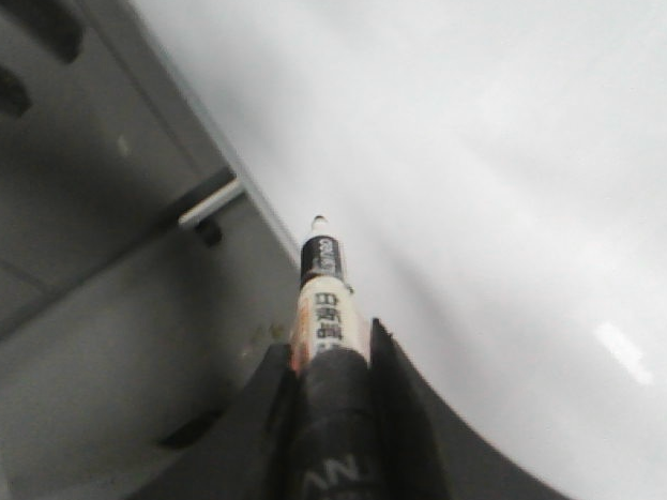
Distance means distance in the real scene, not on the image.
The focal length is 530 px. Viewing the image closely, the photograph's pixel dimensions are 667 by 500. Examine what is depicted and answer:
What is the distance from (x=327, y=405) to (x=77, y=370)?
1.261 m

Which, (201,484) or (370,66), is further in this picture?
(370,66)

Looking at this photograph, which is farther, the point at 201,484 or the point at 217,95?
the point at 217,95

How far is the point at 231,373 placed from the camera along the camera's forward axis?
1128mm

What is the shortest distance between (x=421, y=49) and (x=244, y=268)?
95.7 cm

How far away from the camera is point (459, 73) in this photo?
0.291 metres

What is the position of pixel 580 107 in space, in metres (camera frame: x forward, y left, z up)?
(0.245, -0.114, 0.066)

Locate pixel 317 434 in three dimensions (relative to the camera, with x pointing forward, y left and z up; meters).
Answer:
(0.078, 0.002, -0.027)

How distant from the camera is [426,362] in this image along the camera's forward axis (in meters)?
0.376

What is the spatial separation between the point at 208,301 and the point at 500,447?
94.6 centimetres

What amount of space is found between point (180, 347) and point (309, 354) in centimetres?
112.9

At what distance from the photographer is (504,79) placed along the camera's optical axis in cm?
27.2

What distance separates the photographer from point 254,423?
81 millimetres

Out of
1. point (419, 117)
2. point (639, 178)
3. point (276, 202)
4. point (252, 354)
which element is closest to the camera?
point (639, 178)

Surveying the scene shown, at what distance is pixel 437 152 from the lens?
12.51 inches

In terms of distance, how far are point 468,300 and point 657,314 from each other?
107 millimetres

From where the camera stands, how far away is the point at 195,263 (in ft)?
4.073

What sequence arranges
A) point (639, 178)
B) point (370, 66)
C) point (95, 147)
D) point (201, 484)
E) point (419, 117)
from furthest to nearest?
point (95, 147) → point (370, 66) → point (419, 117) → point (639, 178) → point (201, 484)

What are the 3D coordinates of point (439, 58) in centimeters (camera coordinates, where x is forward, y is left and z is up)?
(29.9, -6.0, 10.9)

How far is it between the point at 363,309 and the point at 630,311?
0.205 meters

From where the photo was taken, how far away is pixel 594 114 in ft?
0.792

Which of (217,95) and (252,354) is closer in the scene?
(217,95)

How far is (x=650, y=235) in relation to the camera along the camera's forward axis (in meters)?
0.235
